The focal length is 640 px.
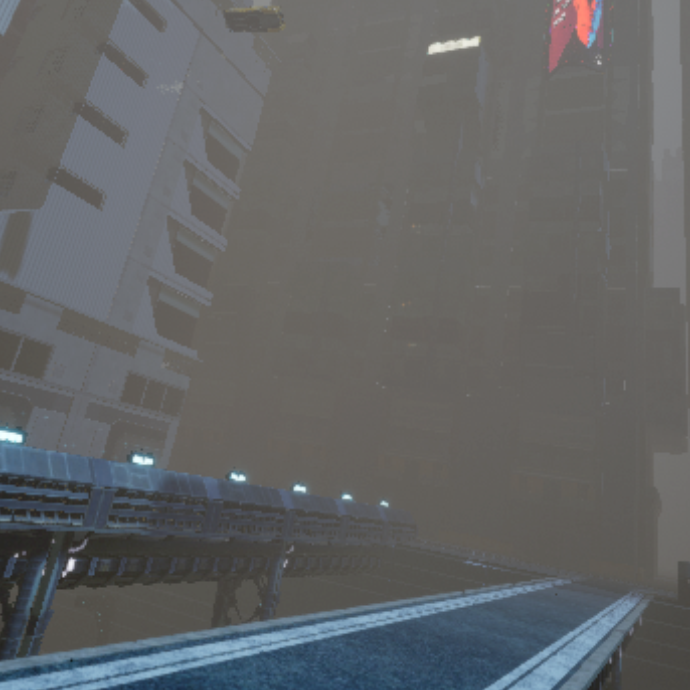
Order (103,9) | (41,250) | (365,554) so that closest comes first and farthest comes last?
1. (365,554)
2. (41,250)
3. (103,9)

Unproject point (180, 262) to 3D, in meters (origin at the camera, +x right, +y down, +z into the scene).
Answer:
(-15.82, -8.28, 61.79)

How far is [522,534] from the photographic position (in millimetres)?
54845

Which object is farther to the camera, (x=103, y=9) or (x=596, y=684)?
(x=103, y=9)

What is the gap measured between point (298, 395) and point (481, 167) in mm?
29481

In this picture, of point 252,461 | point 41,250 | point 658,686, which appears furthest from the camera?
point 252,461

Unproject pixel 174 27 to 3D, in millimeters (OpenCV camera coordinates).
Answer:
(-16172, -30028, 56925)

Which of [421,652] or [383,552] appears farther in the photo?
[383,552]

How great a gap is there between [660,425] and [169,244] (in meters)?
46.0

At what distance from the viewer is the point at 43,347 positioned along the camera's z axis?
49406 mm

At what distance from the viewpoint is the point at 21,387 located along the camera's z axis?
48.1 meters

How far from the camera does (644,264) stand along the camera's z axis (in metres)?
58.1

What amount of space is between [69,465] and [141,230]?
39.0m

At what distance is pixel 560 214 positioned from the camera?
186 feet

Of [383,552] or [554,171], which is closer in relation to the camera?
[383,552]

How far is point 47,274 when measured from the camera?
1909 inches

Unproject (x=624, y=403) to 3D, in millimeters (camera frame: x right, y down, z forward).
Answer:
(23016, 4406, 53865)

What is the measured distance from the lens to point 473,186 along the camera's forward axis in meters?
62.3

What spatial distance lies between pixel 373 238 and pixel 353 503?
35912 millimetres

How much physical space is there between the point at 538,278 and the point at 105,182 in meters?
38.0

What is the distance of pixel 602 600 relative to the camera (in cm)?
2887

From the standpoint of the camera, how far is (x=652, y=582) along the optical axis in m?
52.8

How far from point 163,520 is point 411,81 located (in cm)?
6215
